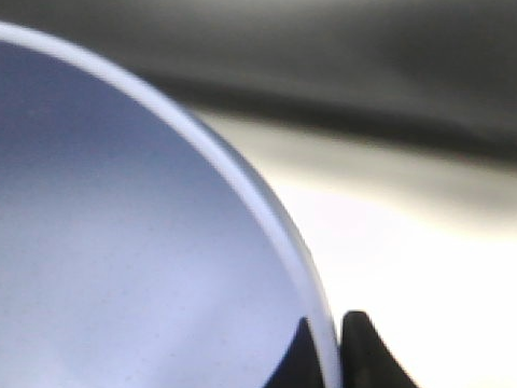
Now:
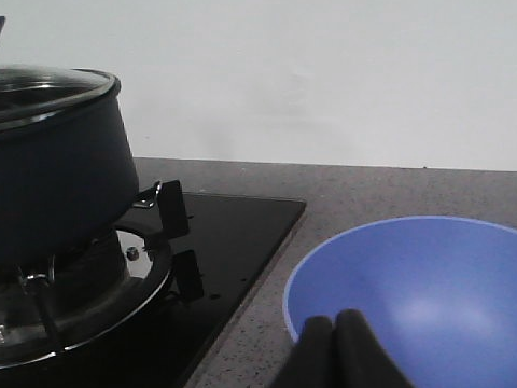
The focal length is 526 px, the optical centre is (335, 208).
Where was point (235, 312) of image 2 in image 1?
out of view
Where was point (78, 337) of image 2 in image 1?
out of view
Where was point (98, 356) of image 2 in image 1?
out of view
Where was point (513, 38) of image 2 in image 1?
out of view
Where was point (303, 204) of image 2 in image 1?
out of view
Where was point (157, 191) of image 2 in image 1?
out of view
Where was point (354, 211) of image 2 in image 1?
out of view
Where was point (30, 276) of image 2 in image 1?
out of view
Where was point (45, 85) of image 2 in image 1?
out of view
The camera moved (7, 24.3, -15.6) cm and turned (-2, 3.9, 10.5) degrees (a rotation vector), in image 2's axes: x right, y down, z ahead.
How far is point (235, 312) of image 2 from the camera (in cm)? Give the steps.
In image 1: out of view, so can't triangulate
Estimated depth ≈ 36.9 cm
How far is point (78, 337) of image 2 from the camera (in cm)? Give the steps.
In image 1: out of view, so can't triangulate
Estimated depth ≈ 33.9 cm
